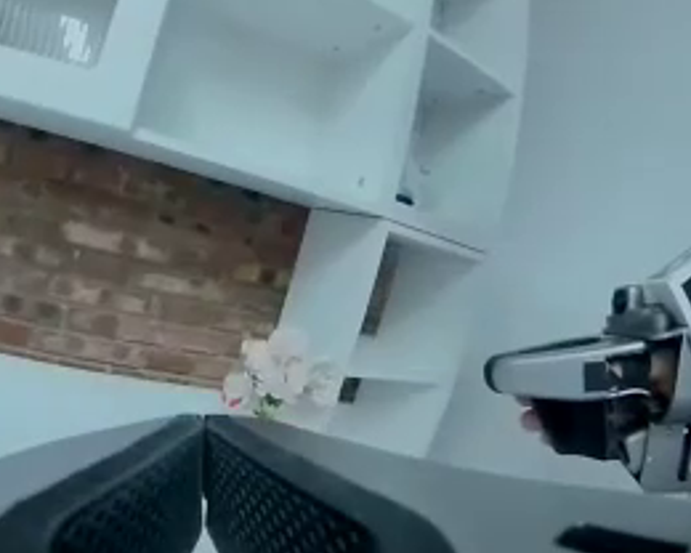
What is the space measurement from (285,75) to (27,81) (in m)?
0.52

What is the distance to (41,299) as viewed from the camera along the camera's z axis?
0.62 meters

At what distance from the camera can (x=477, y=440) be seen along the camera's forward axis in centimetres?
112.6

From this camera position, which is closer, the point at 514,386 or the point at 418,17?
the point at 514,386

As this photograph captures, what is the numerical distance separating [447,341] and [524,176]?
0.58 m

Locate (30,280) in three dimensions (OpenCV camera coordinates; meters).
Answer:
(-0.581, 0.024, 0.601)

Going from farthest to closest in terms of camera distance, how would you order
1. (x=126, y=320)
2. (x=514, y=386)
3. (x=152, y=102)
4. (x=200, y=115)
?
(x=126, y=320) → (x=200, y=115) → (x=152, y=102) → (x=514, y=386)

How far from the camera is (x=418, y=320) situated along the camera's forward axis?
92.0 cm

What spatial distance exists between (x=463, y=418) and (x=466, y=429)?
0.03 m

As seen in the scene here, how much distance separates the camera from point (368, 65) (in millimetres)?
701

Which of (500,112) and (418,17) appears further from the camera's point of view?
(500,112)

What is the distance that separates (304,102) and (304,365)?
513 mm

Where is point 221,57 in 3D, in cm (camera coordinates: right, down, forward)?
(-20.9, -41.0, 65.6)

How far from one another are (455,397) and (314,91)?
0.91 meters

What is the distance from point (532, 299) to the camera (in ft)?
3.57

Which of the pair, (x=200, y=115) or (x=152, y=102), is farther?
(x=200, y=115)

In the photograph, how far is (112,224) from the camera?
672 mm

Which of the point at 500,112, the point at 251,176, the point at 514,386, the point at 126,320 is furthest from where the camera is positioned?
the point at 500,112

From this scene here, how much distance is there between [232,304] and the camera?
2.826ft

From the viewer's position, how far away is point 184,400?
759 millimetres

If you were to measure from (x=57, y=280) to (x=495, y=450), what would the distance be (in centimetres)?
113.0

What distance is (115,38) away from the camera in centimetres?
35.0

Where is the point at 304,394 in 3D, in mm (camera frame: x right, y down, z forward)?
(-55, 177, 603)
